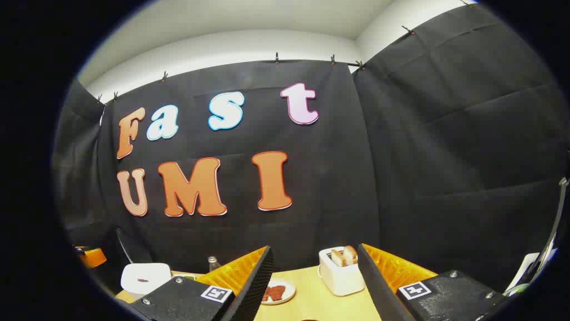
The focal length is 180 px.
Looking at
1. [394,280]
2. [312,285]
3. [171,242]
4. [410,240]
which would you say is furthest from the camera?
[171,242]

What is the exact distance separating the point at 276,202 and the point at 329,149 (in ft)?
1.326

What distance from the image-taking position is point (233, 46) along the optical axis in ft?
4.222

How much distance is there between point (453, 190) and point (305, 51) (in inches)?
66.64

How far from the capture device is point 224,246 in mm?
761

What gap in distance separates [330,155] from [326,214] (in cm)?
33.6

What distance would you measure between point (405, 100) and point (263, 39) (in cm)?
148.1

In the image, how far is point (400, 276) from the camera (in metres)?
0.070

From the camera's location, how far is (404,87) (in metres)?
0.689

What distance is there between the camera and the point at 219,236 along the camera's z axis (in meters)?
0.768

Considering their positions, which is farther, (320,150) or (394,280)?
(320,150)

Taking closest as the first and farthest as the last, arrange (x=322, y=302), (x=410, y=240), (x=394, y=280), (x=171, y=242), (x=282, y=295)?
(x=394, y=280) < (x=322, y=302) < (x=282, y=295) < (x=410, y=240) < (x=171, y=242)

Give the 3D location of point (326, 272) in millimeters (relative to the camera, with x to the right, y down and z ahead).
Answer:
(132, 449, 502)

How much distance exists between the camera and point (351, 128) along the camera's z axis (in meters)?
0.921

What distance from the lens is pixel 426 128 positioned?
59.9 centimetres

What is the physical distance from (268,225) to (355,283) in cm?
50.1

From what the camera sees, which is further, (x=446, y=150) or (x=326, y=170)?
(x=326, y=170)

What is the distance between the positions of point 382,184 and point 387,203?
0.405ft

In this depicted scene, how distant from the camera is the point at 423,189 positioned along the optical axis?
0.595 metres

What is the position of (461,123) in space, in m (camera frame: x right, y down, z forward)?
(0.665, -0.180, 0.415)

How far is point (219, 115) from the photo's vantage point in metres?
0.859

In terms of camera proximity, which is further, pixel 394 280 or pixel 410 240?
pixel 410 240

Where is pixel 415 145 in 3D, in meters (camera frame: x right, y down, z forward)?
(0.588, -0.085, 0.650)
